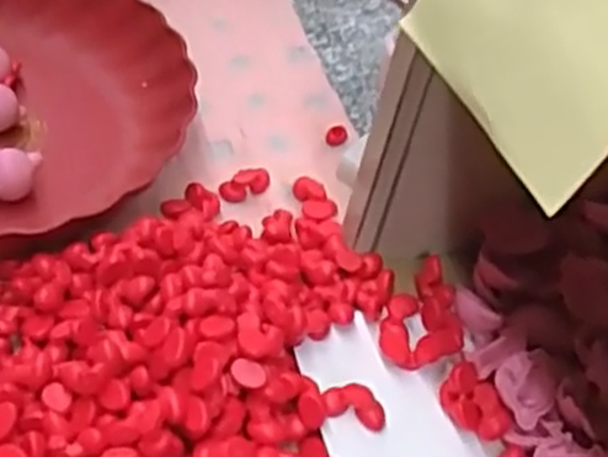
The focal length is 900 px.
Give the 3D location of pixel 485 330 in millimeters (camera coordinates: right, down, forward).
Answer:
(92, 52, 474)

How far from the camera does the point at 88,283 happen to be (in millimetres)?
457

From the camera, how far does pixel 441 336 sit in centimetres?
46.8

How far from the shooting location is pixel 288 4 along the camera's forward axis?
68.3 cm

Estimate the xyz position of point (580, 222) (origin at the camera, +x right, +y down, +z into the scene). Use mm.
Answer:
(141, -4, 482)

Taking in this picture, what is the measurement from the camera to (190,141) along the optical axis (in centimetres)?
56.3

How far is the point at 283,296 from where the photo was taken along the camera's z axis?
0.44m

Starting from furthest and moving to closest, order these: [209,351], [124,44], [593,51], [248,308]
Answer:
[124,44]
[248,308]
[209,351]
[593,51]

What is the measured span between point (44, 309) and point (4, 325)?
0.02 meters

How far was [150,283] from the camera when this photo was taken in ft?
1.44

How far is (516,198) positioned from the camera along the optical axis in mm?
483

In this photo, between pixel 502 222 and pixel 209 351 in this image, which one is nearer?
pixel 209 351

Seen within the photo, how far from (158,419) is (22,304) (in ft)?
0.35

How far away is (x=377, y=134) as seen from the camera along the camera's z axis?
450 mm

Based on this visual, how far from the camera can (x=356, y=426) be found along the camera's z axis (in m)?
0.44

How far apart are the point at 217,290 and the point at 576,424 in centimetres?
17.5

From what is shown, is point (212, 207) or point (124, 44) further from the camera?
point (124, 44)

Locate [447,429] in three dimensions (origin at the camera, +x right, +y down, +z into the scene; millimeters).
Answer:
(68, 96, 445)

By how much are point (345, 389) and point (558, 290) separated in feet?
0.41

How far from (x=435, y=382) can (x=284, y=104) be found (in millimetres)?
234

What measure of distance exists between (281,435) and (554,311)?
6.24 inches

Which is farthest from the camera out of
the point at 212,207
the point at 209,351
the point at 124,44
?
the point at 124,44
